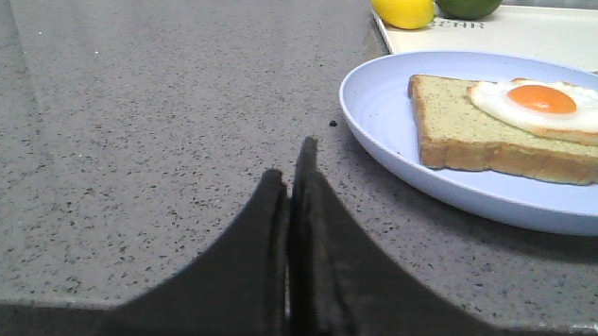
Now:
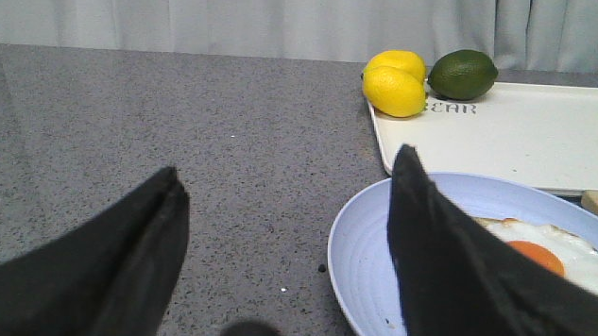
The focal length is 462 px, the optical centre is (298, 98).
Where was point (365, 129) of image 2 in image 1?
[373, 38]
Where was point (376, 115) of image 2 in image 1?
[384, 26]
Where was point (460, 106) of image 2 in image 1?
[468, 23]
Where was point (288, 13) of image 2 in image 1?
out of view
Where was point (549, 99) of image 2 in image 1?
[557, 20]
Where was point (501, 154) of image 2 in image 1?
[509, 54]
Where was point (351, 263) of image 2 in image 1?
[363, 114]
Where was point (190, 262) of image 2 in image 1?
[203, 118]
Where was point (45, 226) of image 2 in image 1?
[58, 93]
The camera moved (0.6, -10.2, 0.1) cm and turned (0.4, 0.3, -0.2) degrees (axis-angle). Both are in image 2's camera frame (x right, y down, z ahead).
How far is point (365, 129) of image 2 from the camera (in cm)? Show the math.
In image 1: (373, 38)
Lens distortion: small
Corrected for the turn = (373, 38) rotated by (-0.4, -0.3, 0.2) degrees = (371, 42)
Shift in y = 42 - 129 = -87 px
Pixels from centre = 42 - 98 = -56 px
Depth = (focal length × move down - pixels from centre × move ahead) / shift = (462 × (-10.2) - (-56) × 0.1) / (-87) = (-4712.4 - (-5.6)) / (-87) = -4706.8 / (-87) = 54.1 cm
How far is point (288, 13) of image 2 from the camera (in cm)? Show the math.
In image 1: out of view, so can't triangulate
Estimated depth ≈ 73.6 cm
